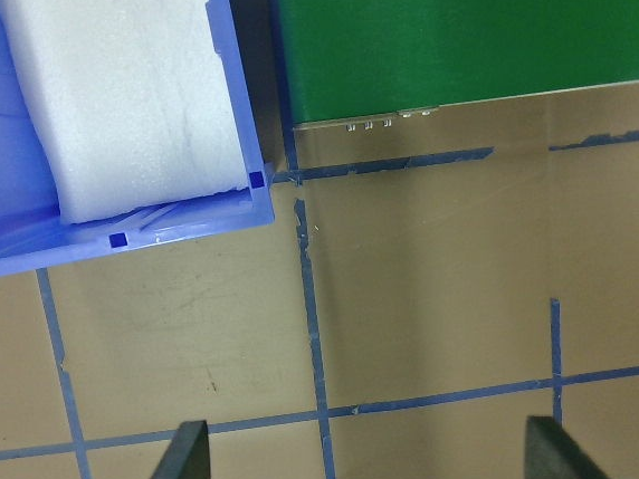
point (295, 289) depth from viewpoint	19 inches
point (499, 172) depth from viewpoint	19 inches
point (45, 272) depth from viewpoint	19 inches
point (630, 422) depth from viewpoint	21 inches
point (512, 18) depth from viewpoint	15 inches
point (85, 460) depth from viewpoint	20 inches
